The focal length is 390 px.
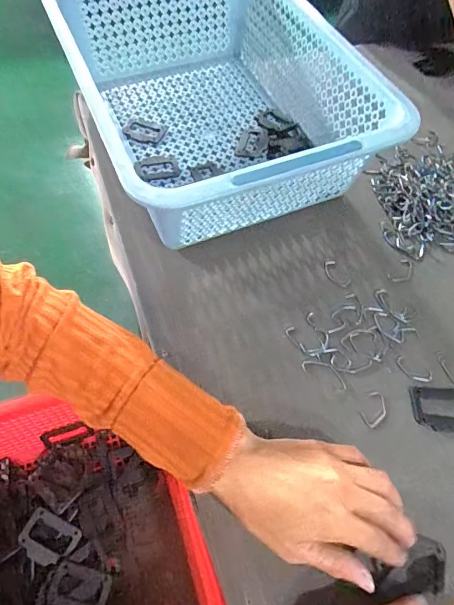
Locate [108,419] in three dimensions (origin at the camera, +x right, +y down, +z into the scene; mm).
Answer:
(-86, 84, 284)

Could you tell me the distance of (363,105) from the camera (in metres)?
0.434

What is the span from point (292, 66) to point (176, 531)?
0.592 metres

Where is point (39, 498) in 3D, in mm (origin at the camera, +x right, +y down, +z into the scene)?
(-189, 197, 396)

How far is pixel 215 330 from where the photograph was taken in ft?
1.270

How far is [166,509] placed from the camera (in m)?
0.421

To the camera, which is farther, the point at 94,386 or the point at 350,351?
the point at 350,351

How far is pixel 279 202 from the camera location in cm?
42.1

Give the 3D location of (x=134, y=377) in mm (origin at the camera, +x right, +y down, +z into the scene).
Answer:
(-67, 54, 283)

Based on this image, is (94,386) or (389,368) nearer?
(94,386)

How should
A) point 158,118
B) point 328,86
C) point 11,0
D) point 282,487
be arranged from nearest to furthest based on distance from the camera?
point 282,487 → point 11,0 → point 328,86 → point 158,118

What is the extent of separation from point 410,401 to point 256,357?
0.146m

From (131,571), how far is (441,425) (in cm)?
32.6

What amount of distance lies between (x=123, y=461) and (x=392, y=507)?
10.68 inches

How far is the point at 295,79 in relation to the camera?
1.745 feet

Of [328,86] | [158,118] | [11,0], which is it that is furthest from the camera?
[158,118]

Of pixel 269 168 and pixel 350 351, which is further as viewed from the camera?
pixel 350 351

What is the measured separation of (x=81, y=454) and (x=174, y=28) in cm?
60.2

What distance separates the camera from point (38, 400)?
0.362m

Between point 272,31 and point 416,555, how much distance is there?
62.8 cm

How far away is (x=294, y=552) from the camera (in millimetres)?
273

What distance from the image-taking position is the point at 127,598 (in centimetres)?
38.2

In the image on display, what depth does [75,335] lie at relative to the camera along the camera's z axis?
28.1 cm
